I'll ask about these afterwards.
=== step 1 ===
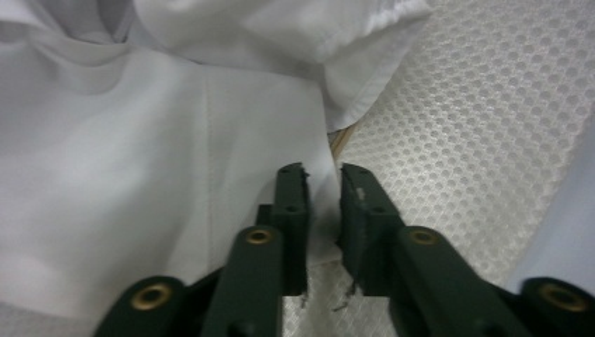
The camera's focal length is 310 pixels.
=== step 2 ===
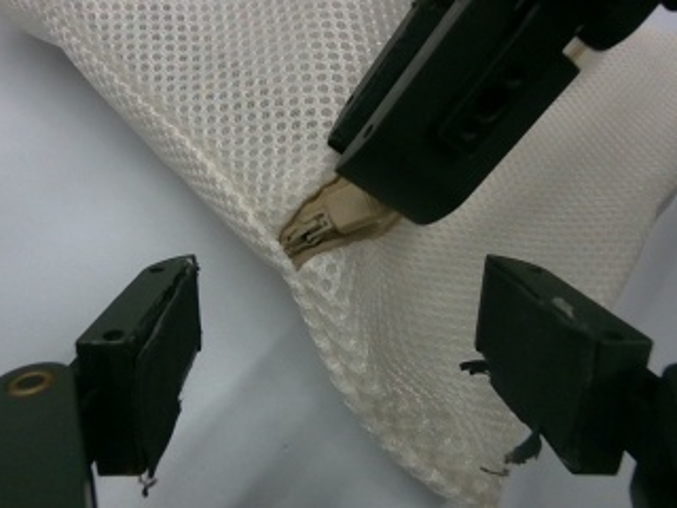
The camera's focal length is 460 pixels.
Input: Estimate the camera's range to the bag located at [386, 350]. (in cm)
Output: Around 11.3 centimetres
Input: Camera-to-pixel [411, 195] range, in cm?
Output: Around 9.4 centimetres
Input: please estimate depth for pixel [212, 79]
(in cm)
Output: Around 13.3 centimetres
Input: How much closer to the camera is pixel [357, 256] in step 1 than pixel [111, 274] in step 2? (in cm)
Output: 5.5 centimetres
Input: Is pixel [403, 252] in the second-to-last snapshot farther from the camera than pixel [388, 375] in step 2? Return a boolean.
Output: False
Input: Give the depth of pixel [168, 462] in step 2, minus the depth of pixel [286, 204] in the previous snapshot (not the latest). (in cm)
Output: 2.2 centimetres
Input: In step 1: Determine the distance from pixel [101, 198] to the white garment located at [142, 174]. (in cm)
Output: Around 1.6 centimetres
